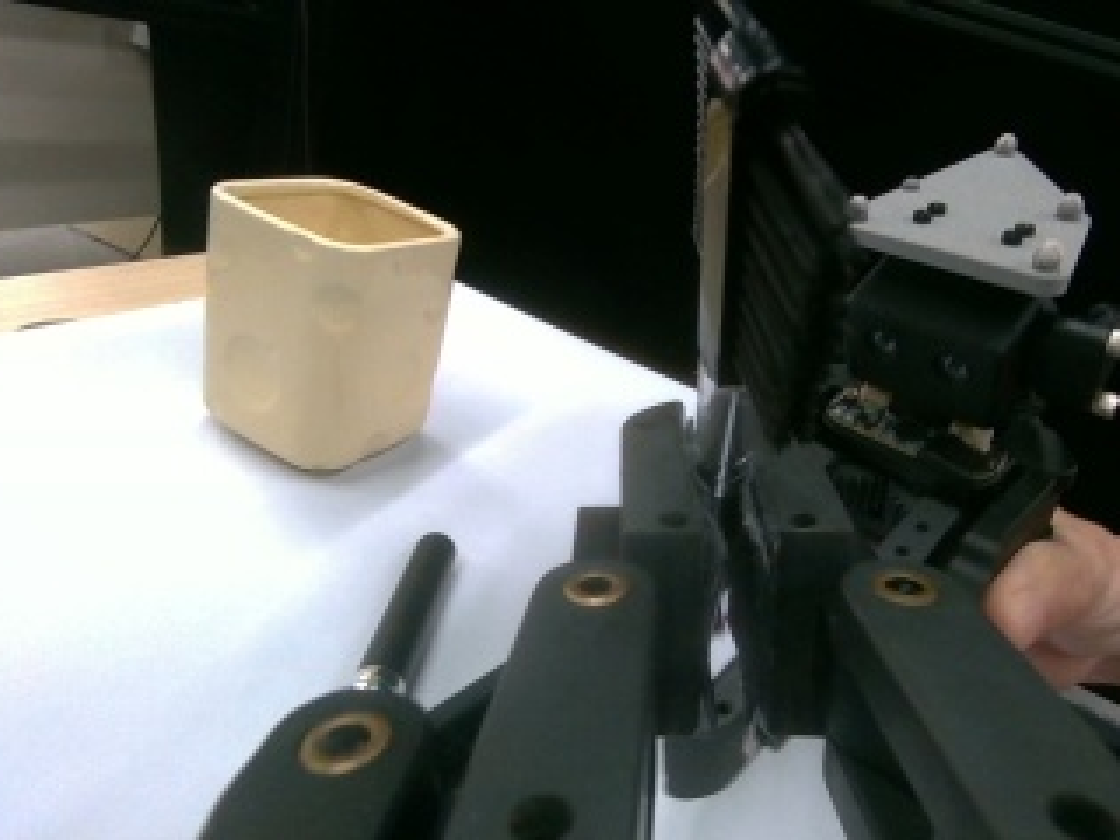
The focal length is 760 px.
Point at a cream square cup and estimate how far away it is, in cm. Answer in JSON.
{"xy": [330, 260], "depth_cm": 28.4}
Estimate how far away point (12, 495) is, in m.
0.275
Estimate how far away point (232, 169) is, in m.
1.237
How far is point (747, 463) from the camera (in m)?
0.088
